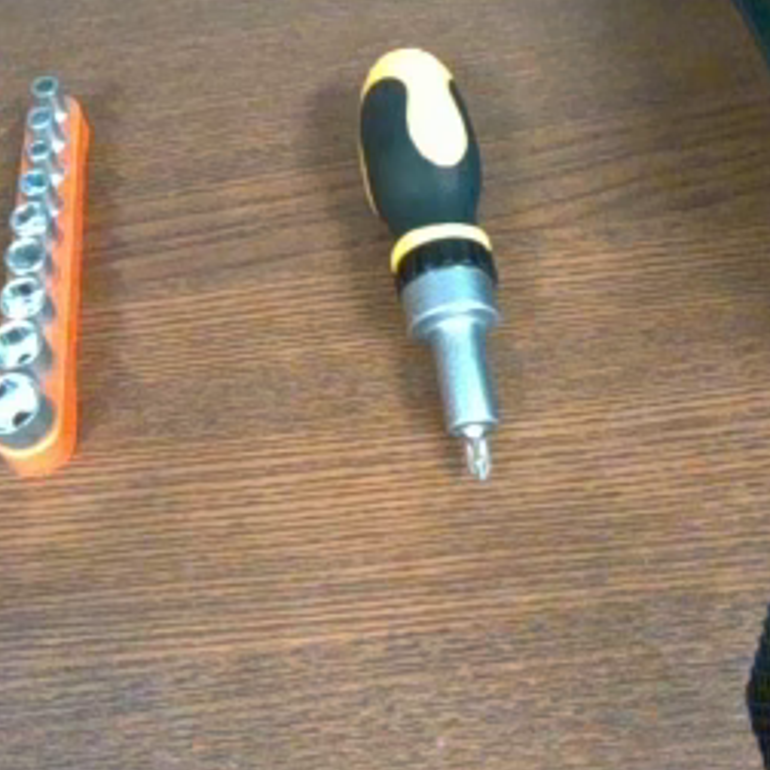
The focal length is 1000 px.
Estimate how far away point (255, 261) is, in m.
0.269
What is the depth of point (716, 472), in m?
0.220
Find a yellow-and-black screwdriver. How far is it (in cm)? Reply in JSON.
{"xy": [417, 129], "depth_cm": 24.9}
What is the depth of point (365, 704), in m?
0.201
